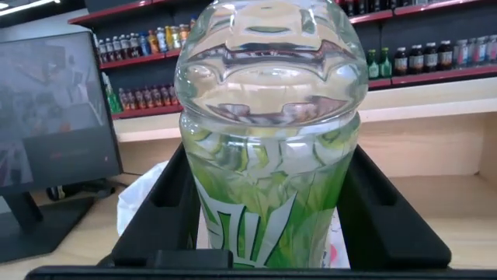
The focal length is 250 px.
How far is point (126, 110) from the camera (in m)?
2.100
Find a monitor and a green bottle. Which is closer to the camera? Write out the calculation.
Monitor: pixel (59, 152), depth ~ 51.1 cm
Green bottle: pixel (385, 65), depth ~ 171.4 cm
Comparison: 51.1 < 171.4
Answer: monitor
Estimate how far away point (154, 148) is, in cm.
64.3
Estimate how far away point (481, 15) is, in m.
1.634
